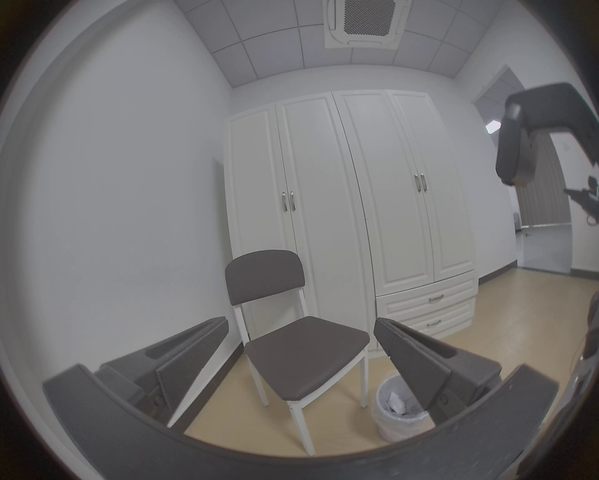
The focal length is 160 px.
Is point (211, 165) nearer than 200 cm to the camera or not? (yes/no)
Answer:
Yes
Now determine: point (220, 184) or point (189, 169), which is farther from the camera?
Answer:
That's point (220, 184).
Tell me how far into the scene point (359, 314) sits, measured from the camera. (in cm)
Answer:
Around 84.8 cm.
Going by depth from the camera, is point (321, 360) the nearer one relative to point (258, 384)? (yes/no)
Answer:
Yes
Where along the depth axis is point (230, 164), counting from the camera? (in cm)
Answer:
Roughly 94.0 cm.
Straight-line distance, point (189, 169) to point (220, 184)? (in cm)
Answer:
It's about 37.9 cm.
